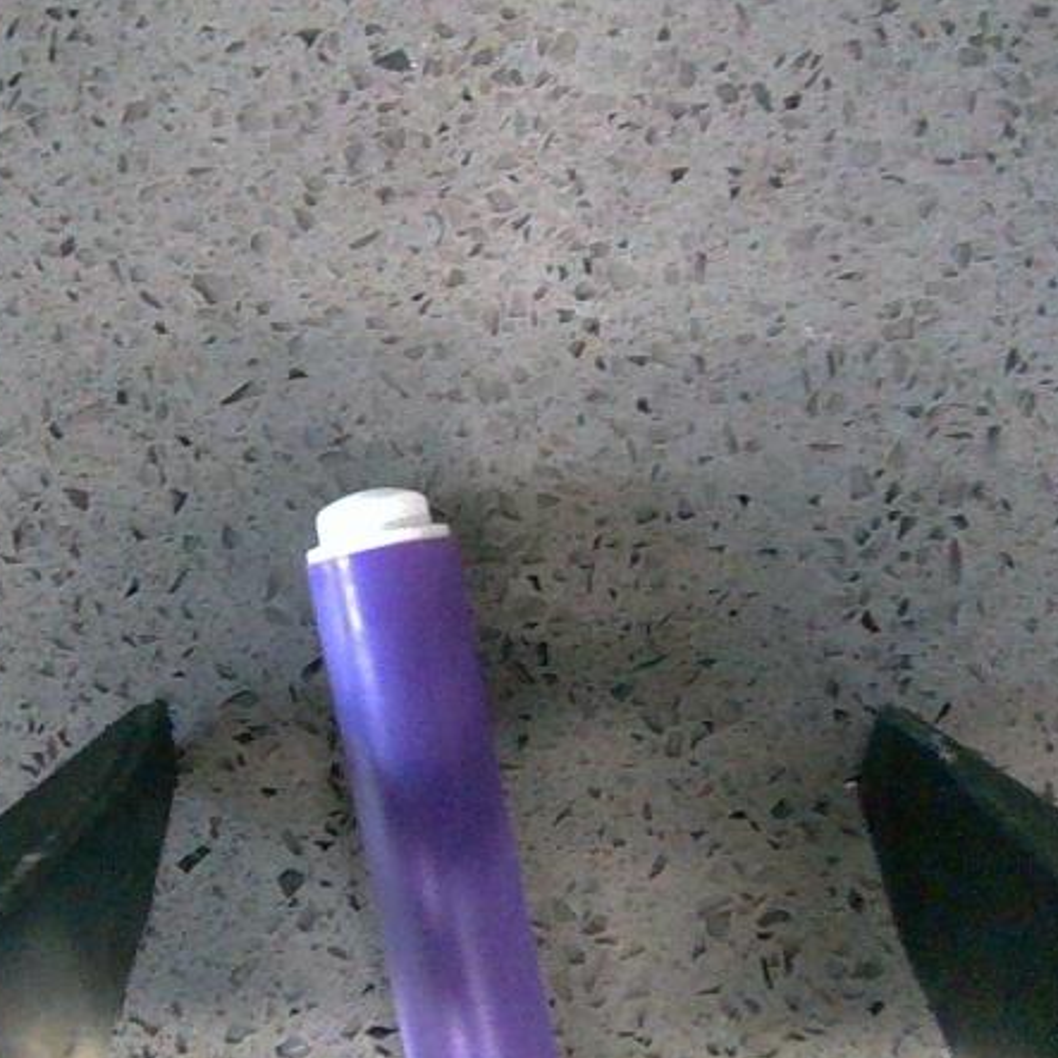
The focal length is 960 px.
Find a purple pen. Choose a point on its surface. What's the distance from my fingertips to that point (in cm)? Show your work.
Where the fingertips would meet: at (505, 744), depth ≈ 10.2 cm
Purple pen: at (383, 567), depth ≈ 9.0 cm
Forward = object depth - fingertip depth = 9.0 - 10.2 = -1.2 cm
Right of the fingertips ≈ -1.3 cm
Down from the fingertips ≈ -1.9 cm
Straight-line distance = √(forward² + right² + down²) = √((-1.2)² + (-1.3)² + (-1.9)²) = 2.6 cm
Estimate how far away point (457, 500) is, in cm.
10.3
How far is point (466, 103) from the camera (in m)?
0.107
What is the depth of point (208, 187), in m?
0.107
